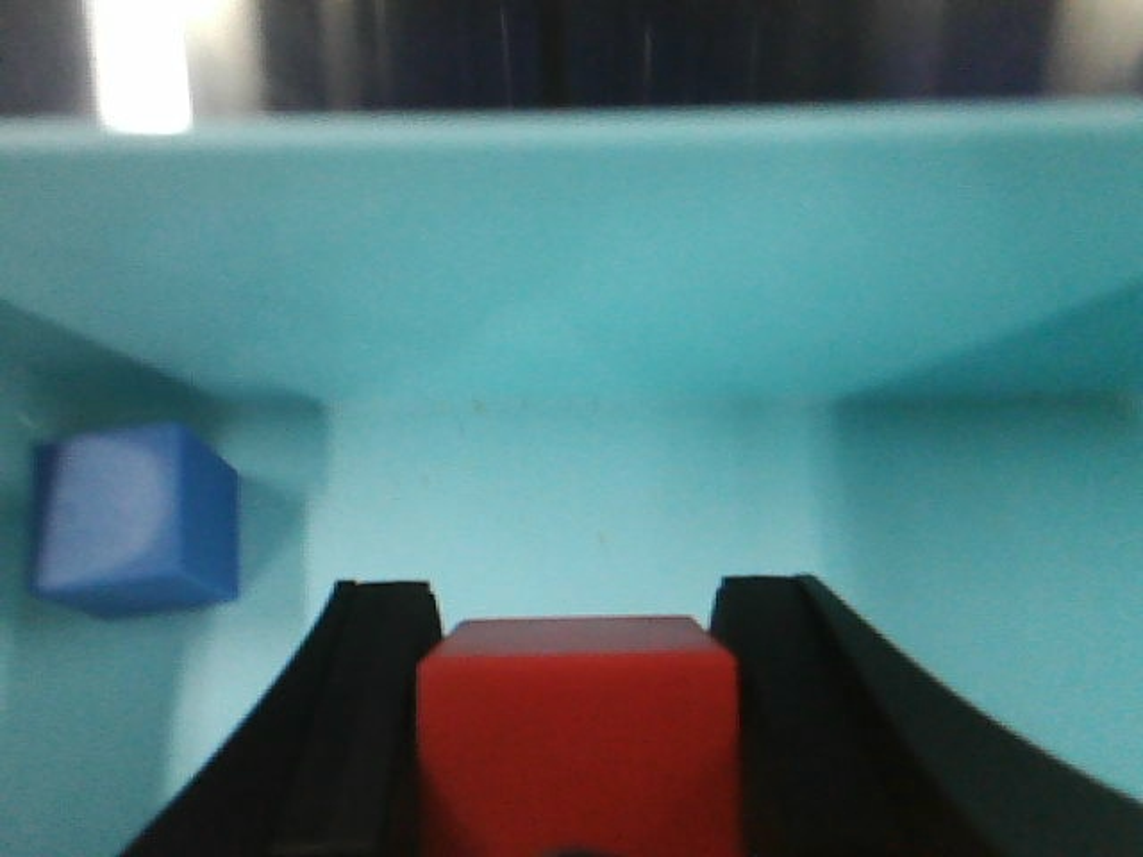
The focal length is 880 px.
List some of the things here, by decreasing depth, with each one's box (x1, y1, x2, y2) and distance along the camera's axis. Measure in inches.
- light blue bin: [0, 102, 1143, 857], 8.9 in
- blue cube: [32, 423, 238, 616], 8.0 in

